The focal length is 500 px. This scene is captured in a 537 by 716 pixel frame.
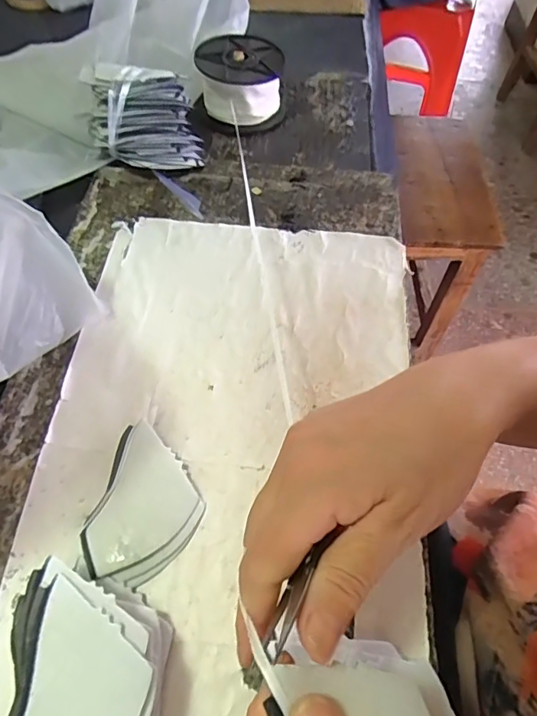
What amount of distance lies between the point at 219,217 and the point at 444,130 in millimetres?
693

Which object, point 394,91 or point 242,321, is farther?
point 394,91

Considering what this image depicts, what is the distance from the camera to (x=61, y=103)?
0.505 metres

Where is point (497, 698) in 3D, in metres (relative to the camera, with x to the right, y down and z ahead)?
(0.152, 0.227, 0.331)

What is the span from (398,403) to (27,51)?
1.906 feet

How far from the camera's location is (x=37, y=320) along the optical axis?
0.365 m

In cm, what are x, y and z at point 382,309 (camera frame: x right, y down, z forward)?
(9.3, -4.0, 40.6)

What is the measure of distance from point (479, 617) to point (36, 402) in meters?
0.366

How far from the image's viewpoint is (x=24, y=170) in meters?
0.453

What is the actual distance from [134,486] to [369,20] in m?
0.732

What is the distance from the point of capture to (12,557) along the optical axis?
300mm

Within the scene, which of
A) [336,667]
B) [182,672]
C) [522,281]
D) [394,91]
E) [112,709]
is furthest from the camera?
[394,91]

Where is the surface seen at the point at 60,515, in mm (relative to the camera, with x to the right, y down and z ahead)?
(-132, 100, 315)

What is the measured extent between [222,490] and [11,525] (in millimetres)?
133

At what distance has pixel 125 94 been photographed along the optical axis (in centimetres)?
44.6

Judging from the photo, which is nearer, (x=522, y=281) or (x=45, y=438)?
(x=45, y=438)

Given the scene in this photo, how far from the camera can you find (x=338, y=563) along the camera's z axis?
18.8 centimetres

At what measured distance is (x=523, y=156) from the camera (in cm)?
172.8

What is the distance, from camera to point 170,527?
0.305 m

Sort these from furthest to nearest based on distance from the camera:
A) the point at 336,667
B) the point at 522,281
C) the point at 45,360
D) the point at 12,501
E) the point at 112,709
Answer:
the point at 522,281 → the point at 45,360 → the point at 12,501 → the point at 112,709 → the point at 336,667

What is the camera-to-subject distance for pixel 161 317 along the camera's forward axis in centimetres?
40.0

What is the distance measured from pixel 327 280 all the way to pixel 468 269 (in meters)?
0.538

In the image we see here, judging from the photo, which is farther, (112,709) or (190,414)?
(190,414)
